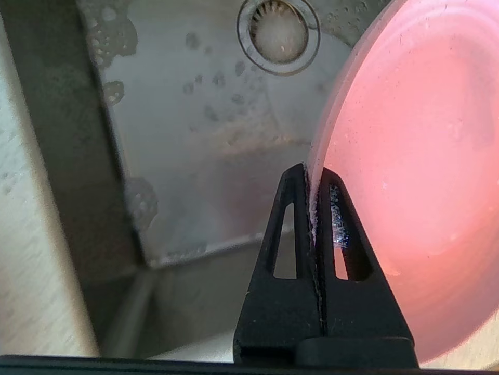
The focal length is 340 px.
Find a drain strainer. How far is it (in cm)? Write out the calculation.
Pixel: (278, 24)
Endpoints: (238, 37), (319, 37)
Apparent span = 319 - 238 = 81 px
Actual span ~ 11.6 cm
Depth = focal length * actual span / apparent span = 340 * 11.6 / 81 = 48.7 cm
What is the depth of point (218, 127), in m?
0.440
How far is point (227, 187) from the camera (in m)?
0.444
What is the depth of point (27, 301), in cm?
19.9
